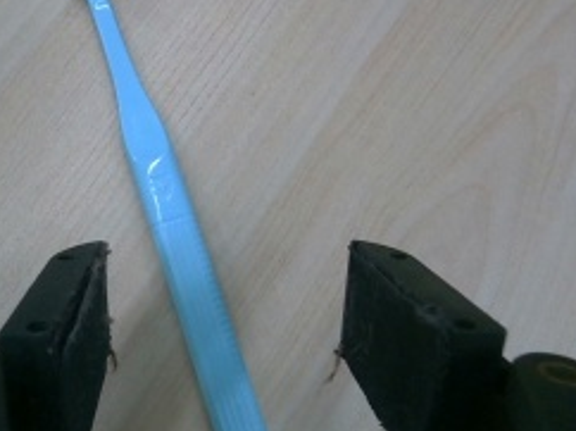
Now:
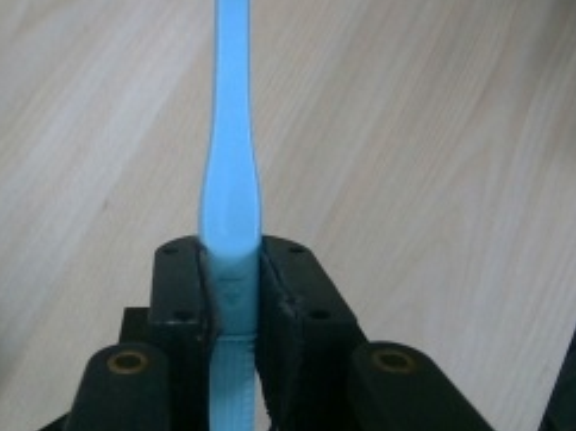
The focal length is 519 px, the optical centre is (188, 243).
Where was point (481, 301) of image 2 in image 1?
[575, 191]
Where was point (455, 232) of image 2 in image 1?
[546, 97]
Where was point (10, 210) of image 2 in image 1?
out of view
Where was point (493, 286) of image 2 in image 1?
out of view
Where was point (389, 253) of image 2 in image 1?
[451, 115]
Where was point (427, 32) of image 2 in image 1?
out of view
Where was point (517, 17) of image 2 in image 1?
out of view
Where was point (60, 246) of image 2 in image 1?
[0, 57]
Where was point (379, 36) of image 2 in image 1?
out of view
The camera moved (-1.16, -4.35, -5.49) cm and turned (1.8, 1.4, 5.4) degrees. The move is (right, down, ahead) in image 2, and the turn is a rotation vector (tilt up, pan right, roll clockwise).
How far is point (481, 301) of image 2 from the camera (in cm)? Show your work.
Match in image 1: (575, 191)
Lens distortion: small
With the camera's turn undone = (575, 191) rotated by (-1.8, -1.4, -5.4) degrees = (549, 173)
Parallax in y = 173 - 301 = -128 px
Pixels from centre = 173 - 243 = -70 px
Depth = (focal length * move down - pixels from centre * move ahead) / parallax = (519 * (-4.35) - (-70) * (-5.49)) / (-128) = (-2257.65 - 384.3) / (-128) = -2641.95 / (-128) = 20.6 cm
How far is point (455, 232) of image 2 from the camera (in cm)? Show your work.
Match in image 1: (546, 97)
Lens distortion: small
With the camera's turn undone = (546, 97) rotated by (-1.8, -1.4, -5.4) degrees = (510, 85)
Parallax in y = 85 - 232 = -147 px
Pixels from centre = 85 - 243 = -158 px
Depth = (focal length * move down - pixels from centre * move ahead) / parallax = (519 * (-4.35) - (-158) * (-5.49)) / (-147) = (-2257.65 - 867.42) / (-147) = -3125.07 / (-147) = 21.3 cm
